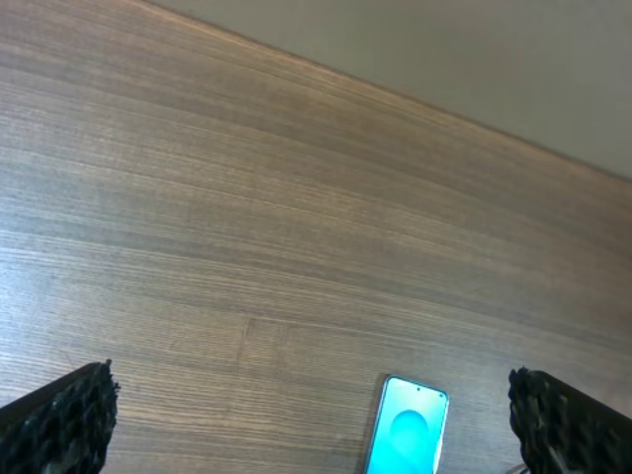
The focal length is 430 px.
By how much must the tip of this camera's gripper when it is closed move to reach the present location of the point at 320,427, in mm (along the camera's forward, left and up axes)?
(293, -4, -140)

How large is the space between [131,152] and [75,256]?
0.346ft

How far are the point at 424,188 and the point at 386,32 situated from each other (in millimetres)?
170

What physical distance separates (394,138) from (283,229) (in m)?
0.173

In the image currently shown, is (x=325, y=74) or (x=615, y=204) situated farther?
(x=615, y=204)

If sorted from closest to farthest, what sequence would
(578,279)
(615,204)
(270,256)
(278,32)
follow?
(270,256)
(278,32)
(578,279)
(615,204)

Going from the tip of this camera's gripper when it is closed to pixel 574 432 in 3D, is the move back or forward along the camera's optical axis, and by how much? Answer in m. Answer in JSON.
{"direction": "back", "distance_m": 0.019}

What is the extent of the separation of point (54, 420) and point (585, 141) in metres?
0.615

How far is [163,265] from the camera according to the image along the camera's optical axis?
1.250 ft

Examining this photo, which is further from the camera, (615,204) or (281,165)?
(615,204)

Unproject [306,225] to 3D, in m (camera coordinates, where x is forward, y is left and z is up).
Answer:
(0.430, 0.010, 0.011)

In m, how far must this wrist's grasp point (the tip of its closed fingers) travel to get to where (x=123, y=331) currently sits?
0.313

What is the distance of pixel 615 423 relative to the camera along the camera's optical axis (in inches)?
2.70

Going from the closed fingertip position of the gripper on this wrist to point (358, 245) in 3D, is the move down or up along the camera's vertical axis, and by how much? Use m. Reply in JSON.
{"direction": "up", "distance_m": 0.025}

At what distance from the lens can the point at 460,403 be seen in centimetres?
43.5

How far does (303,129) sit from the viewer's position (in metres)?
0.455

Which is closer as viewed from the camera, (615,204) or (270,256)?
(270,256)

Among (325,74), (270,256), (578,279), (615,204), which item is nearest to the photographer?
(270,256)

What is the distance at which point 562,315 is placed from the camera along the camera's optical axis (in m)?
0.501

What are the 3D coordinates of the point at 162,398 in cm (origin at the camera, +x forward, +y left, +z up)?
(35.6, 12.8, -13.5)

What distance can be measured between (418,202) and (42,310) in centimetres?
37.3

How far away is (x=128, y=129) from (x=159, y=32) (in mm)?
113

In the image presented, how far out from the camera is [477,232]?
1.611 ft

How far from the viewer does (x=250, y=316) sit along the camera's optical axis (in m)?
0.393

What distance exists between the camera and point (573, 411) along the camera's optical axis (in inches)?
3.04

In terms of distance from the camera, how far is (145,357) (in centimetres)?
35.9

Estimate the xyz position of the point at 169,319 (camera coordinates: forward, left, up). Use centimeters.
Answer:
(37.2, 12.8, -7.1)
